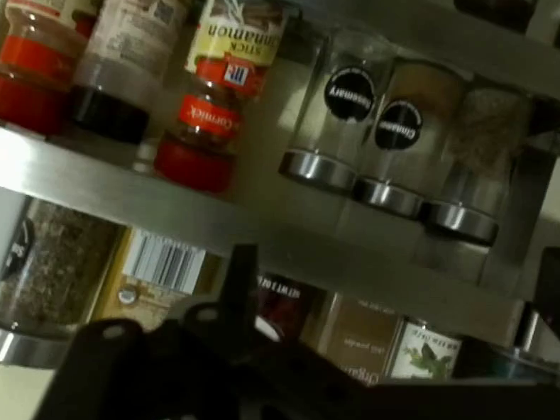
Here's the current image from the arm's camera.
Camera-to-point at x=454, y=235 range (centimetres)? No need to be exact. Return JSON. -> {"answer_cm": 31}
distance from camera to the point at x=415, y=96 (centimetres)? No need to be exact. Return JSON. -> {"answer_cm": 28}
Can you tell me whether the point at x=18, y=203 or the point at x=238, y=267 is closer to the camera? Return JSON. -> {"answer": "point at x=238, y=267"}
